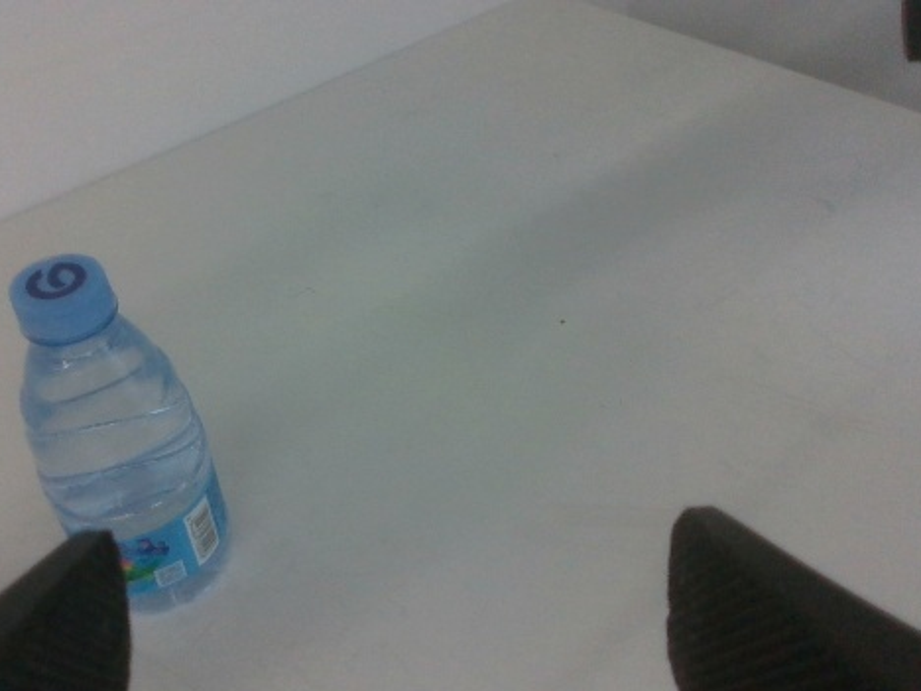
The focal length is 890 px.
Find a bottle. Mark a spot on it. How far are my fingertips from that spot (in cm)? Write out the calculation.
Where the fingertips would meet: pixel (415, 571), depth: about 11.9 cm
Bottle: pixel (117, 439), depth: about 31.4 cm
Ahead = object depth - fingertip depth = 31.4 - 11.9 = 19.5 cm
Right of the fingertips: about -9.9 cm
Down from the fingertips: about 0.0 cm
Straight-line distance = sqrt(ahead^2 + right^2 + down^2) = sqrt(19.5^2 + (-9.9)^2 + 0.0^2) = 21.9 cm
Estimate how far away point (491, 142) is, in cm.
66.6
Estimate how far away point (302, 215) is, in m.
0.611
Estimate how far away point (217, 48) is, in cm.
66.7
